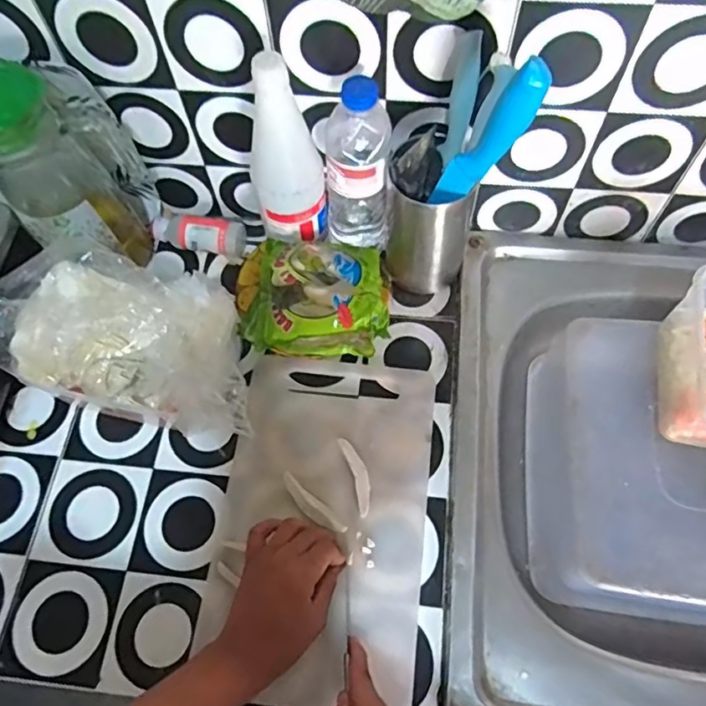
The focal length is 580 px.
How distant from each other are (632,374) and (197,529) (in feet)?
1.50

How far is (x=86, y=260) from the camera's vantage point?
511 mm

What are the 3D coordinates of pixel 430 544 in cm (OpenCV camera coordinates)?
(7.3, 18.2, 54.9)

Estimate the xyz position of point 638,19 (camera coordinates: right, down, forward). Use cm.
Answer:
(22.1, -25.8, 44.8)

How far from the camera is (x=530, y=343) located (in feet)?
2.27

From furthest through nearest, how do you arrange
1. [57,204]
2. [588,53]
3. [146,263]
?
[146,263] > [57,204] > [588,53]

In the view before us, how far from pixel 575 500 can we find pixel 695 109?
0.36 metres

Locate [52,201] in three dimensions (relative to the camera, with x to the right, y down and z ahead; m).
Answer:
(-0.315, -0.159, 0.607)

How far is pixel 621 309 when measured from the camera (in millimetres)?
670

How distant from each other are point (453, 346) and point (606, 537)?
238 mm

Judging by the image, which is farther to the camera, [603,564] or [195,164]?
[195,164]

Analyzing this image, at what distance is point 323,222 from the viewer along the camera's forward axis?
2.053 feet

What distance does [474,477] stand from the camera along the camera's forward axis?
1.844 ft

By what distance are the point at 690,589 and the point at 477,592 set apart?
0.18m

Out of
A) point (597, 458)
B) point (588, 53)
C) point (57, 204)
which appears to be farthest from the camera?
point (57, 204)

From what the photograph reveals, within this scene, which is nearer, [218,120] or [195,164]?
[218,120]

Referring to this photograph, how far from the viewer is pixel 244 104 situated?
571mm

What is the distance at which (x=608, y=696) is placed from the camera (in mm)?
489

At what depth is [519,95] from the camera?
1.336ft

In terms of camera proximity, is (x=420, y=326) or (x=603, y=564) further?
(x=420, y=326)

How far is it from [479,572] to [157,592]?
0.30 m

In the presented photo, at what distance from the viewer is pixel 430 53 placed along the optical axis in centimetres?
49.4

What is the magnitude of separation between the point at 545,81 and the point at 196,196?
447 mm
